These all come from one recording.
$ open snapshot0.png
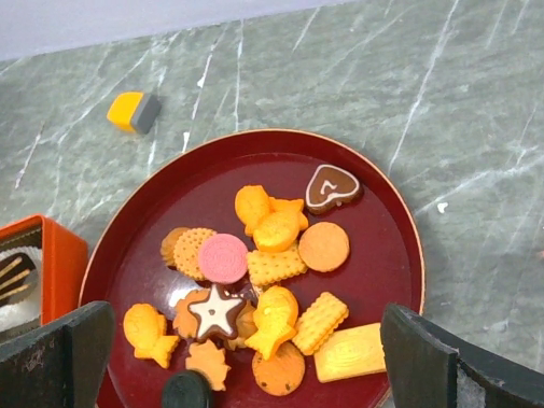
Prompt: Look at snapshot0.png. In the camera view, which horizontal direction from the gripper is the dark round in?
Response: left

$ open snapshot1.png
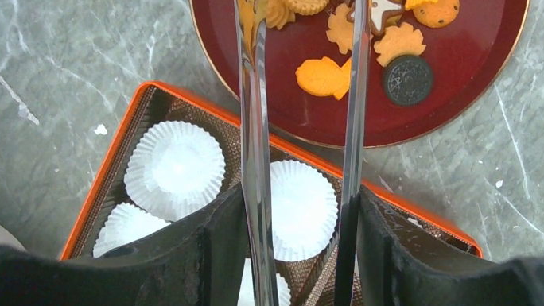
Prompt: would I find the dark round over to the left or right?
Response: right

